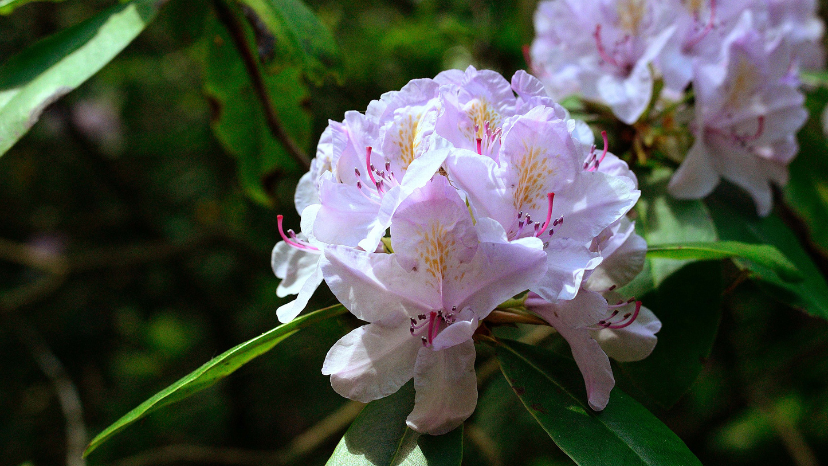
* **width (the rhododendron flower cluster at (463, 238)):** 0.121 meters
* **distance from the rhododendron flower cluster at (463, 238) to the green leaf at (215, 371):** 0.096 meters
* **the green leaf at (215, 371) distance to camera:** 0.294 meters
